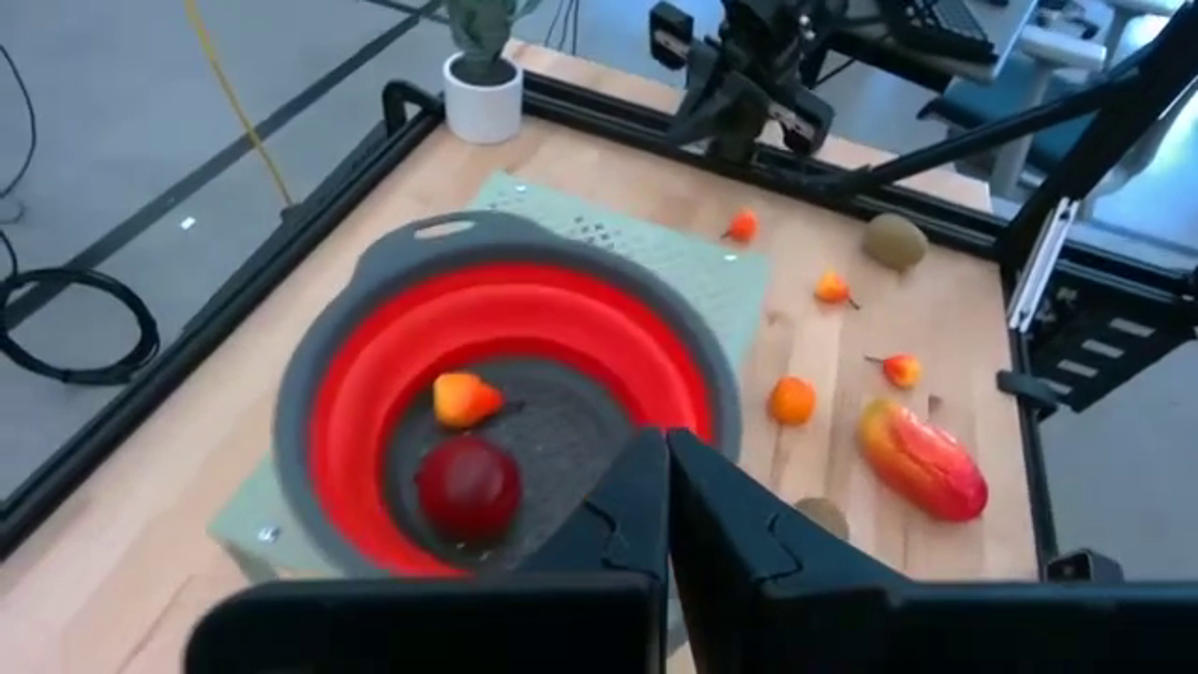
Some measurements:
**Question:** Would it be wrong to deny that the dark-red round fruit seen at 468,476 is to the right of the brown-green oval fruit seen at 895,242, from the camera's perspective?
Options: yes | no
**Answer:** no

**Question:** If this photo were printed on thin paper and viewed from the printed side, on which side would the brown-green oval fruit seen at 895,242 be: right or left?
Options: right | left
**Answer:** right

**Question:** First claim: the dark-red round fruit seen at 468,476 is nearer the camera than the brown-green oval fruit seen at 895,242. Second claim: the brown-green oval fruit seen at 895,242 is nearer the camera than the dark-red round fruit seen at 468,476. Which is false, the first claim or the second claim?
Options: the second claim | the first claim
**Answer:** the second claim

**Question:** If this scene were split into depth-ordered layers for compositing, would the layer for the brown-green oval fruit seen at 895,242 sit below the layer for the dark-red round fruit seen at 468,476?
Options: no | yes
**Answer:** yes

